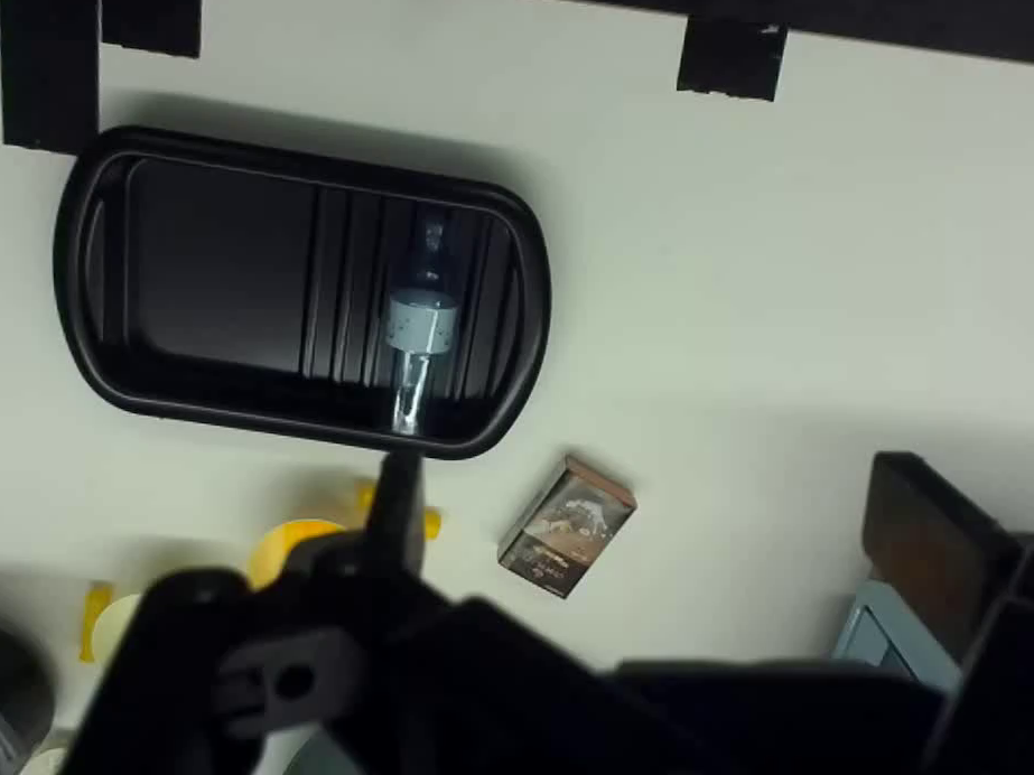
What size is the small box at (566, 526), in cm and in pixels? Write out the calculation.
Physical size ≈ 8.0 cm
Edge pixels: (526, 580), (606, 474)
Apparent size = √((606 − 526)² + (580 − 474)²) = 133 px
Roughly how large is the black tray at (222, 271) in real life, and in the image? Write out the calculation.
Physical size ≈ 25.7 cm
Edge pixels: (53, 257), (549, 332)
Apparent size = √((549 − 53)² + (332 − 257)²) = 502 px
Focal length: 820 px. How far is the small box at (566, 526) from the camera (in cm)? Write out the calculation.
Depth = focal length × physical size / apparent size = 820 × 8.0 / 133 = 49.3 cm
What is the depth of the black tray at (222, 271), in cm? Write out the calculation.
Depth = focal length × physical size / apparent size = 820 × 25.7 / 502 = 42.0 cm
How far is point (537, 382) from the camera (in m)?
0.468
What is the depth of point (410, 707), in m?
0.097
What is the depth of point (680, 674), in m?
0.098
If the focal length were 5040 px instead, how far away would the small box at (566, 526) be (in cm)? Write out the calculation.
Depth = focal length × physical size / apparent size = 5040 × 8.0 / 133 = 303.2 cm
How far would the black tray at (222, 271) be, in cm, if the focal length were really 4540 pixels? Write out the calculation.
Depth = focal length × physical size / apparent size = 4540 × 25.7 / 502 = 232.4 cm
